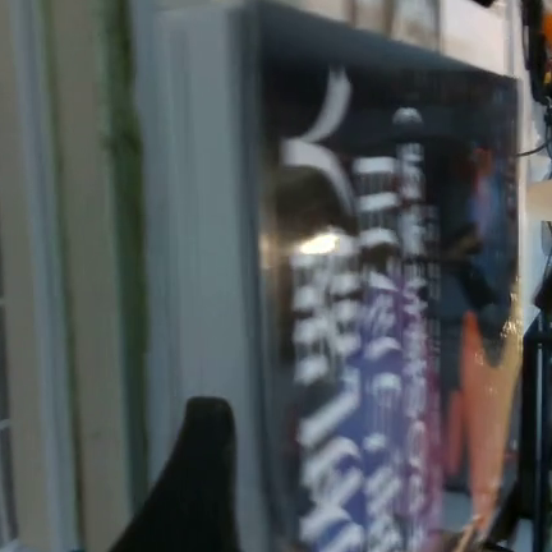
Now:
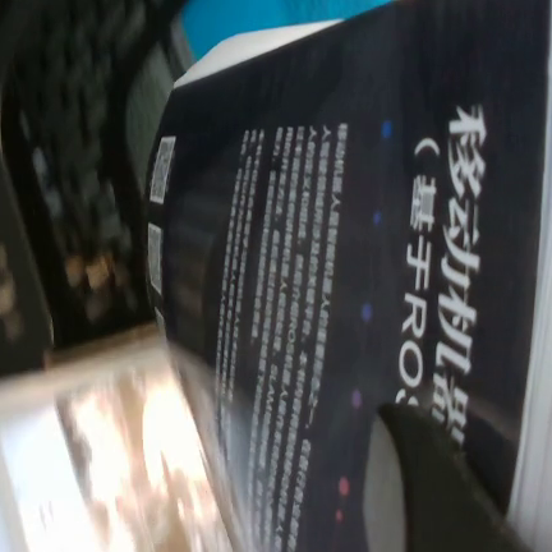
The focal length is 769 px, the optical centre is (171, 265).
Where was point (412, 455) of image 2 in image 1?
on the gripper
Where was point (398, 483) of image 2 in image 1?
on the gripper
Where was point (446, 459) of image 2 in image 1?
on the gripper
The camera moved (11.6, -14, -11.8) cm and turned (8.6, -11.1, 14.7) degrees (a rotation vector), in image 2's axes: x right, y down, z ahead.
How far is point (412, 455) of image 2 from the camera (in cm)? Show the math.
In image 1: it moves with the camera, so can't triangulate
Depth by eye ~ 9.3 cm
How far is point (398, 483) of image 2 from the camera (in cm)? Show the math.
In image 1: it moves with the camera, so can't triangulate
Depth by eye ~ 8.8 cm
